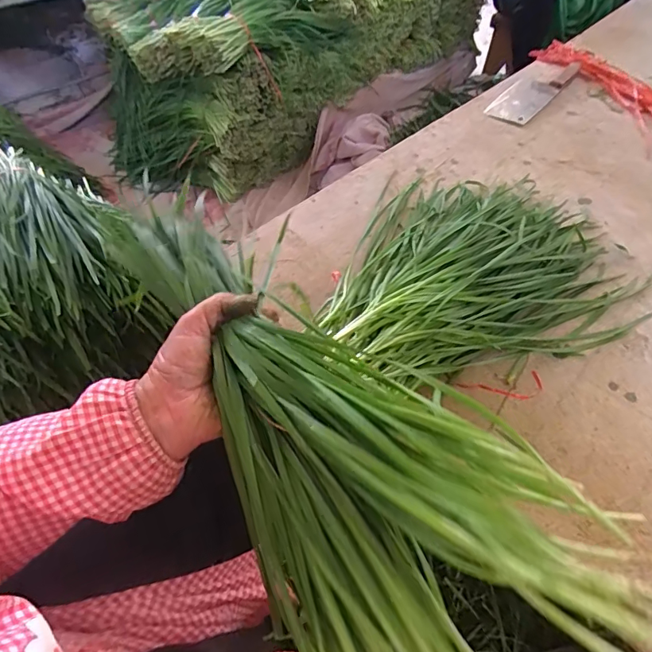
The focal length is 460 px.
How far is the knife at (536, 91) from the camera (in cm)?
93.0
